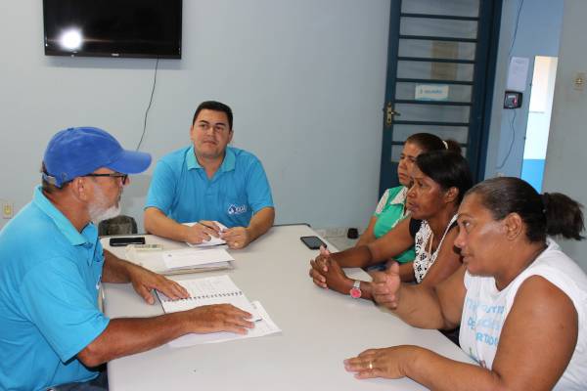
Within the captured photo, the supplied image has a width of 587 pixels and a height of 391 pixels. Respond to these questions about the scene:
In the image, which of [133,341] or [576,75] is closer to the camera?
[133,341]

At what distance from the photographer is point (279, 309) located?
1756 millimetres

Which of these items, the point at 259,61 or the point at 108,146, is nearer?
the point at 108,146

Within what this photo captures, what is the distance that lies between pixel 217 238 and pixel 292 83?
2.24 metres

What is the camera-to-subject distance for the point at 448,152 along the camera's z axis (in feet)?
7.24

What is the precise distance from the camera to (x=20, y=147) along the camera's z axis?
391cm

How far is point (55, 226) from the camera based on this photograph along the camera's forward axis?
1464mm

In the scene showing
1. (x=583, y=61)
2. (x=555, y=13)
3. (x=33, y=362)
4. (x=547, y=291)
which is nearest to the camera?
(x=547, y=291)

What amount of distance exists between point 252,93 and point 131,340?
3097 millimetres

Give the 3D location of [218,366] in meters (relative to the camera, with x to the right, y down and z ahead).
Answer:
(-0.19, 0.44, 1.40)

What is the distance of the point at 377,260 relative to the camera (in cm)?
242

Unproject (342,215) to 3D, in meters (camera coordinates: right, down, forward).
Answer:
(0.43, 0.17, 4.72)

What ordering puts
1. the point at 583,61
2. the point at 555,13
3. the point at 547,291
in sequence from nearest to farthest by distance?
the point at 547,291 < the point at 583,61 < the point at 555,13

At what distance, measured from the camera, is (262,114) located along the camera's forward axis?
4.34 m

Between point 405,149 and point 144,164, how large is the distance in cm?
153

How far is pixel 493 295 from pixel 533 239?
19 centimetres

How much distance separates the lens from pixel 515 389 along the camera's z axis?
1.21 m

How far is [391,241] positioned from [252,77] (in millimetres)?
2243

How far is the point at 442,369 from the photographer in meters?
1.32

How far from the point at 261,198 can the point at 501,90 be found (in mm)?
2898

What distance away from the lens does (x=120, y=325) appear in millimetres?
1429

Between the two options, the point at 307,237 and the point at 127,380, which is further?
the point at 307,237

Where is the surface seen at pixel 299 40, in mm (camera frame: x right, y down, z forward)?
(50, -1222, 4293)
